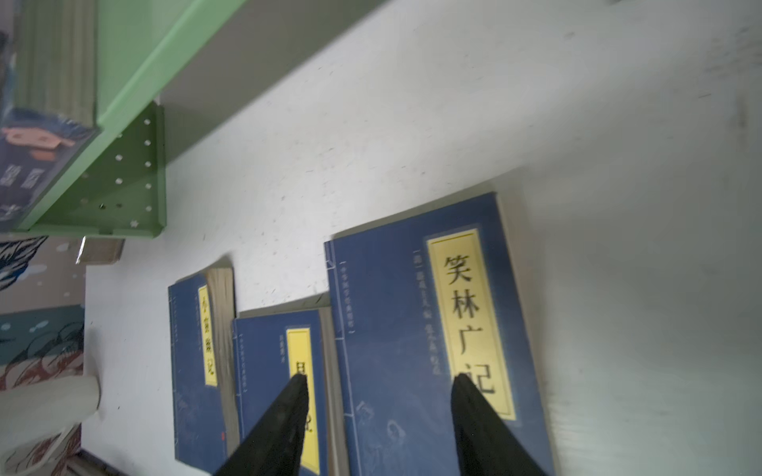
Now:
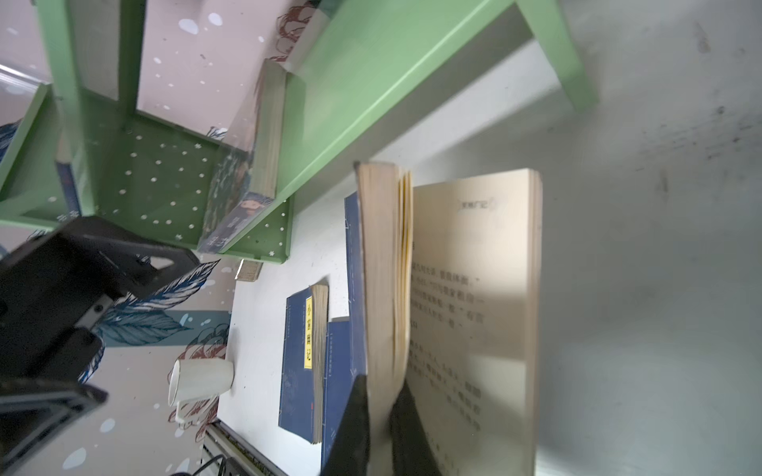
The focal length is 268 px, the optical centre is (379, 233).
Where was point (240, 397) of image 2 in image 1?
[114, 421]
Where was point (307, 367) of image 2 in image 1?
[210, 383]
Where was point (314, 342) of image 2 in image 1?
[217, 348]
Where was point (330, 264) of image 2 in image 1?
[232, 237]
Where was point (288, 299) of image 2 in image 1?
[171, 288]
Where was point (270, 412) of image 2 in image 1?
[161, 441]
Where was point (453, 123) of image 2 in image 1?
[416, 23]
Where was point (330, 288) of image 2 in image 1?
[235, 271]
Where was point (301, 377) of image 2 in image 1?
[203, 396]
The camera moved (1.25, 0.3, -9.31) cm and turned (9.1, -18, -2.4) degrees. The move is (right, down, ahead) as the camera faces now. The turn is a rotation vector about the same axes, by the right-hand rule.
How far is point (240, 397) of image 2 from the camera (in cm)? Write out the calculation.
Same point in image 1: (114, 421)
Lens distortion: small, but non-square pixels can throw off triangulation
Depth by eye ~ 57.0 cm
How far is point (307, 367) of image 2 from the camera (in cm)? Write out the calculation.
Same point in image 1: (210, 383)
Lens distortion: small, but non-square pixels can throw off triangulation
Depth by eye ~ 37.3 cm
